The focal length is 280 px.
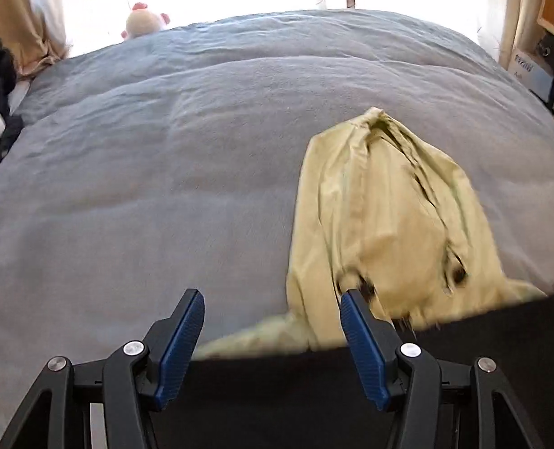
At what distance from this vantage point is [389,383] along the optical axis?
6.6cm

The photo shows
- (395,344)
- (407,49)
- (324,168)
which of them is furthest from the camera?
(407,49)

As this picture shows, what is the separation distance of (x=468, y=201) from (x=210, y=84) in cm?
44.5

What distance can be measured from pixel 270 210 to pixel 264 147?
0.316 ft

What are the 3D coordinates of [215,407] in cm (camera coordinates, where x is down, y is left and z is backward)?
(15.8, 5.1, -19.8)

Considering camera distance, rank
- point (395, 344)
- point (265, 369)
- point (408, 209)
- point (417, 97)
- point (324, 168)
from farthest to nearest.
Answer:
point (417, 97)
point (324, 168)
point (408, 209)
point (265, 369)
point (395, 344)

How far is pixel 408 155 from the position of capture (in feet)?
1.040

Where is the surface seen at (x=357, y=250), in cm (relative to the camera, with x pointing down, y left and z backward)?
(2.3, -7.3, -24.6)

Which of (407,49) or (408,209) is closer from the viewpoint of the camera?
(408,209)

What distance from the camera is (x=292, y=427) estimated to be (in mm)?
184

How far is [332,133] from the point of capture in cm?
34.1

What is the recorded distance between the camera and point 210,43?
0.553m

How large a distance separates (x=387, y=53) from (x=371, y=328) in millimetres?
641

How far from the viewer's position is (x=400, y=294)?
237mm

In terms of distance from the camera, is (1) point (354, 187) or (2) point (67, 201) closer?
(1) point (354, 187)

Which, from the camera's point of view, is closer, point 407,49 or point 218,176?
point 218,176

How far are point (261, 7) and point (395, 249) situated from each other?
2.990 feet

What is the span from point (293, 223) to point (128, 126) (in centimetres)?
32.2

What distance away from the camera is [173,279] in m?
0.271

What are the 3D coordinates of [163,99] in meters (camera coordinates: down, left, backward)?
(-0.224, 0.201, -0.432)

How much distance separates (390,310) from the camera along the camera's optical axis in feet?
0.773

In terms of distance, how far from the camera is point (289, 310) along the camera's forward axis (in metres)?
0.243

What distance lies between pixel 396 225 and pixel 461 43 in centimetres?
82.6
